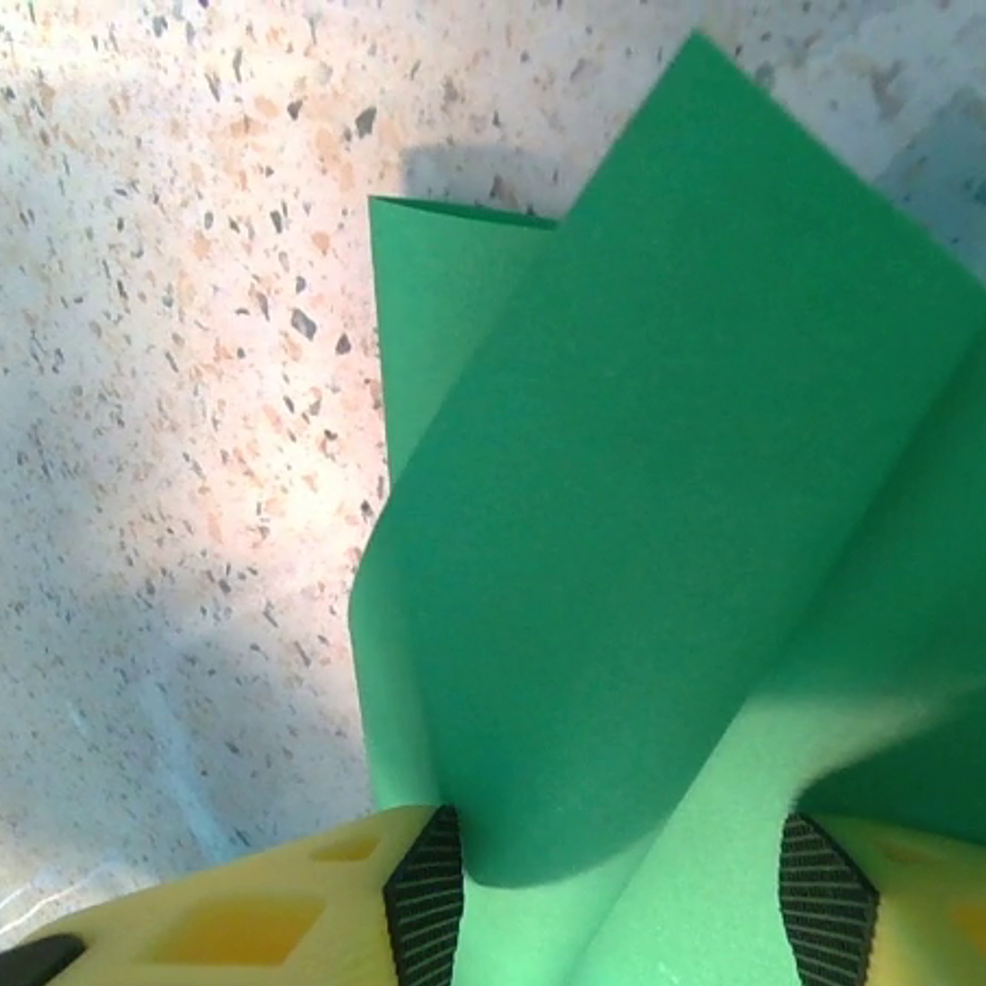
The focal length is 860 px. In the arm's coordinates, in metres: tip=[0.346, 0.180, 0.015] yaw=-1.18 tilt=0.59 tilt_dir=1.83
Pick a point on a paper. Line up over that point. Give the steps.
Paper: at (680, 434)
Where the gripper would land: (648, 826)
Gap right in the image ≈ 0.003 m
Gap up in the image ≈ 0.046 m
Image right, in the arm's axes = (cos(yaw), sin(yaw)) = (cos(-1.18), sin(-1.18)) = (0.381, -0.925)
Image up, in the arm's axes = (-sin(yaw), cos(yaw)) = (0.925, 0.381)
Move = gap right × image right + gap up × image up = 0.003 × (0.381, -0.925) + 0.046 × (0.925, 0.381) = (0.044, 0.015) m
New position = tip + move = (0.346, 0.180) + (0.044, 0.015) = (0.390, 0.195) m
Distance to move = √(0.044² + 0.015²) = 0.046 m
Lined up already (within 0.02 m)? 0.046 ≥ 0.02, so no
